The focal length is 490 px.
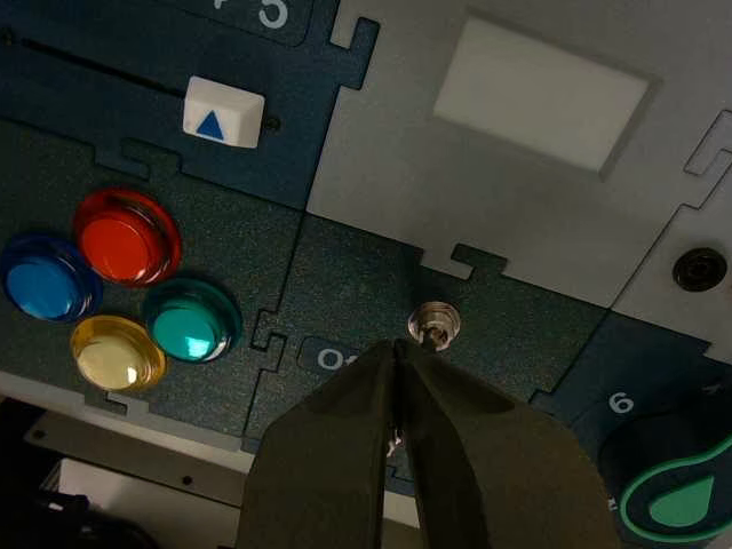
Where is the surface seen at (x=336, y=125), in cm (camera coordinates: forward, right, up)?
(13.1, -0.8, 4.0)

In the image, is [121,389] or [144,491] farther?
[144,491]

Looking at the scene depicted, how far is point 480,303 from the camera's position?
0.504 feet

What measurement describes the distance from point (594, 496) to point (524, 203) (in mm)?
86

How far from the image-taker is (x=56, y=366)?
18.2cm

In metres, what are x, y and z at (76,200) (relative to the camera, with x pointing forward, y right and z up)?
(0.149, -0.089, 0.023)

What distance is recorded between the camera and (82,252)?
5.92 inches

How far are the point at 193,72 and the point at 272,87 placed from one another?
0.021 meters

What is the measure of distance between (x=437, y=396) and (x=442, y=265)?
0.059 meters

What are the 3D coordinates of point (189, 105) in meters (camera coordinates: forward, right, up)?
(0.124, -0.045, 0.043)

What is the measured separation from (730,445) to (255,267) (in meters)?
0.157

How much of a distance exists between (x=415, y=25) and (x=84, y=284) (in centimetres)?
12.9

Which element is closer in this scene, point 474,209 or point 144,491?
point 474,209

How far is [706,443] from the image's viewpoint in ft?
0.489

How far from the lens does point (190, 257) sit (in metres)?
0.155

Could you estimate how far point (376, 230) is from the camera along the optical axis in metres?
0.145

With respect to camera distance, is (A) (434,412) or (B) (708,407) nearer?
(A) (434,412)

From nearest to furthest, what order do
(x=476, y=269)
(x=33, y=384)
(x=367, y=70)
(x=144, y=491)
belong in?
(x=367, y=70)
(x=476, y=269)
(x=33, y=384)
(x=144, y=491)

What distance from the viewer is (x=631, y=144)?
127mm

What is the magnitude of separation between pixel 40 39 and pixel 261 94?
2.35 inches

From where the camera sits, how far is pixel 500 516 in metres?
0.069

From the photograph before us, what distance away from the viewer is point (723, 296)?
145 millimetres

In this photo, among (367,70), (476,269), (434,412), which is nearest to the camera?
(434,412)
